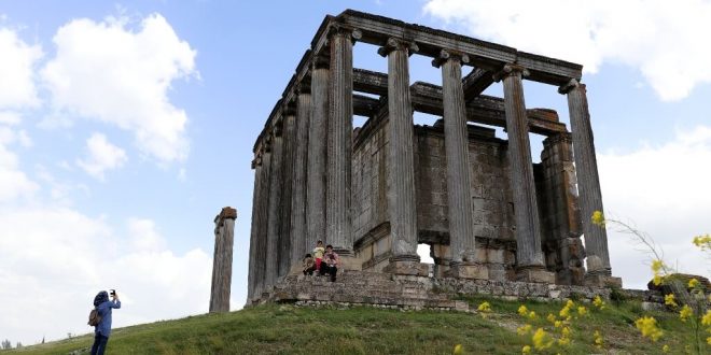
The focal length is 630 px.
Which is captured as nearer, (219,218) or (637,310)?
(637,310)

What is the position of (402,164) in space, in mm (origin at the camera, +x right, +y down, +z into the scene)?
(1564, -449, 21031)

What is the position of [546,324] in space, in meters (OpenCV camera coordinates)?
(4.87, 3.75, 16.06)

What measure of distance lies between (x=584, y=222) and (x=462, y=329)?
469 inches

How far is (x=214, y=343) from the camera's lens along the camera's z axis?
12.2 meters

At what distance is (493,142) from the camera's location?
97.5 feet

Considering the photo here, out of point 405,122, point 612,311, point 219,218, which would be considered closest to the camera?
point 612,311

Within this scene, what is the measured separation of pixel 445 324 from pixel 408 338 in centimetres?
207

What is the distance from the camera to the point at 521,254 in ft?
73.7

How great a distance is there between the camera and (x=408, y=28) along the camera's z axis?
76.0 ft

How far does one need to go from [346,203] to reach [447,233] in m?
7.54

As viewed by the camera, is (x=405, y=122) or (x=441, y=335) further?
(x=405, y=122)

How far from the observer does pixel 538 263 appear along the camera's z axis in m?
22.0

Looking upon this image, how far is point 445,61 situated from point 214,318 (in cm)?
1346

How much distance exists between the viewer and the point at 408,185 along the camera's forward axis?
20.8 m

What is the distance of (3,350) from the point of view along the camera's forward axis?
17.5m

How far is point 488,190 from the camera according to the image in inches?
1122

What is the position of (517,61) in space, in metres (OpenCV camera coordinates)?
(6.46, -4.61, 25.09)

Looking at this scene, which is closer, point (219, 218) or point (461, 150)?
point (461, 150)

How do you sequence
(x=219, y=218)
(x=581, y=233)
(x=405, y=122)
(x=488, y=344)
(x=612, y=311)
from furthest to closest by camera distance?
1. (x=219, y=218)
2. (x=581, y=233)
3. (x=405, y=122)
4. (x=612, y=311)
5. (x=488, y=344)

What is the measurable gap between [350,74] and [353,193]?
9.52 metres

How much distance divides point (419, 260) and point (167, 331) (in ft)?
28.9

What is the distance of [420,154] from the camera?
2778cm
